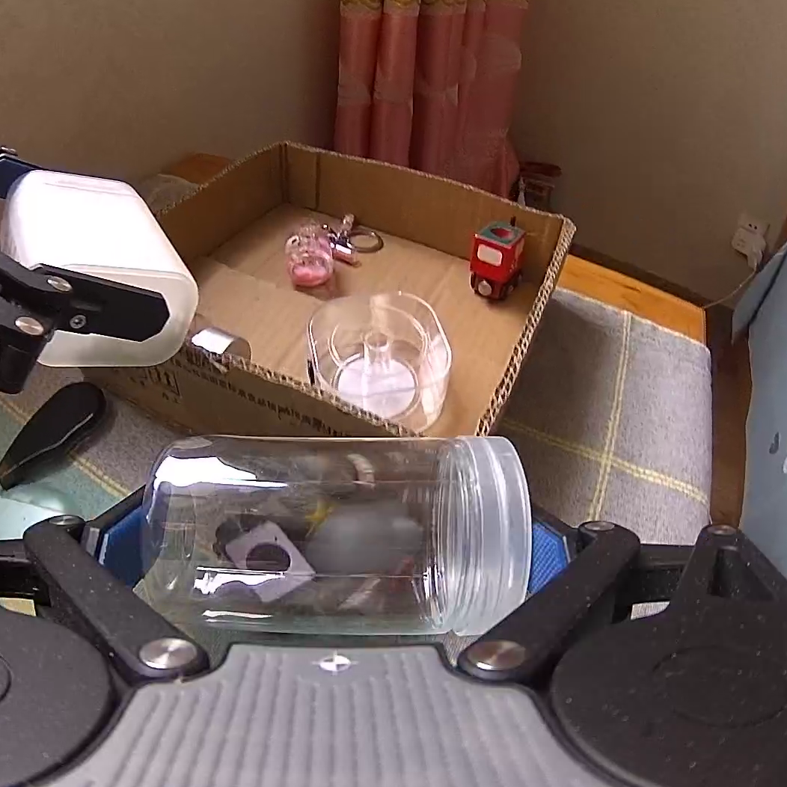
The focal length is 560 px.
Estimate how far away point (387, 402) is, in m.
0.28
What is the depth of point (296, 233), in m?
0.40
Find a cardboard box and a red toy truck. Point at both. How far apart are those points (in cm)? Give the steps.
Cardboard box: at (230, 230), depth ≈ 44.0 cm
Red toy truck: at (496, 256), depth ≈ 36.7 cm
Offset in the image plane ≈ 19.9 cm
Depth offset = 44.0 - 36.7 = 7.3 cm
Straight-line distance = √(offset in the image plane² + depth offset²) = √(19.9² + 7.3²) = 21.2 cm
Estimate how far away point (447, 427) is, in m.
0.31
